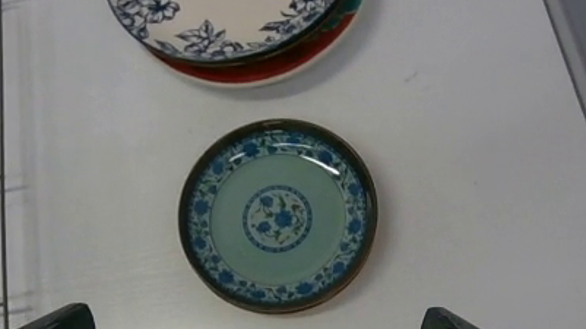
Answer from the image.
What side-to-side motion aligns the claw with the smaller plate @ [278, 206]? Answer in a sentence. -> Seen from the wrist camera, the smaller plate @ [278, 206] is offset from the fingertips by 6 mm right.
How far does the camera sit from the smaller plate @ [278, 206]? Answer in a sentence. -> Looking through the camera, the smaller plate @ [278, 206] is about 448 mm away.
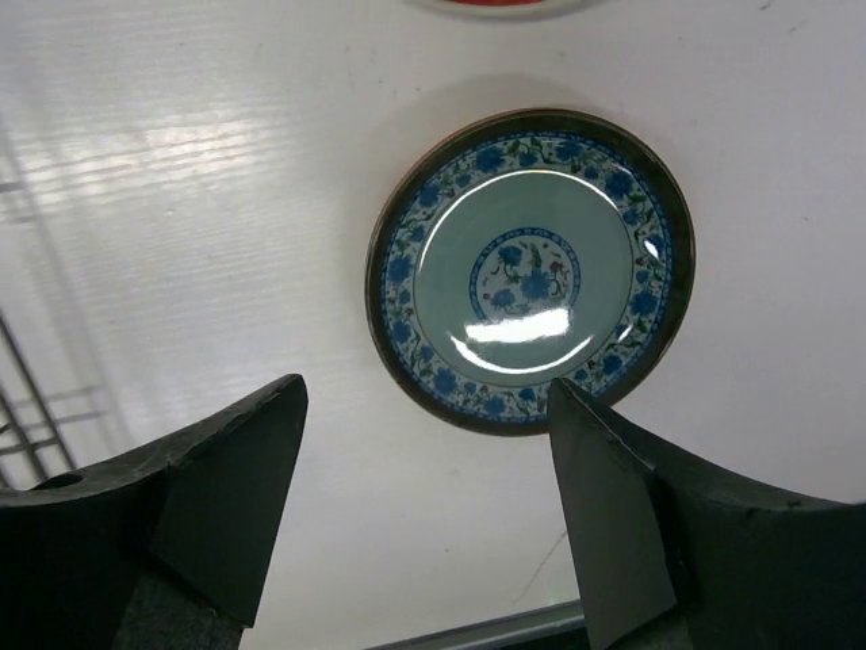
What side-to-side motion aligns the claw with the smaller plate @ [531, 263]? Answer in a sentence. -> Seen from the wrist camera, the smaller plate @ [531, 263] is offset from the fingertips by 45 mm right.
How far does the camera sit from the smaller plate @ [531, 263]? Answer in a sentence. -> Looking through the camera, the smaller plate @ [531, 263] is about 248 mm away.
